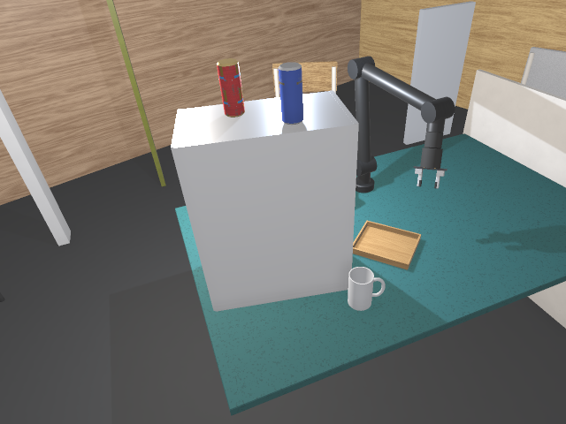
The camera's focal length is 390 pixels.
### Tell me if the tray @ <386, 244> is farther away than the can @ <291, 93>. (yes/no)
yes

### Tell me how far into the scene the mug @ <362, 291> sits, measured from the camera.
That's 1.14 m.

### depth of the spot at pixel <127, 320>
The camera is 2.02 m from the spot at pixel <127, 320>.

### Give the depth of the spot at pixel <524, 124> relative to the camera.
About 1.72 m.

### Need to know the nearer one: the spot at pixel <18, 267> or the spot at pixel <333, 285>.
Closer: the spot at pixel <333, 285>

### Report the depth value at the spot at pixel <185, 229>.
1.57 m, roughly.

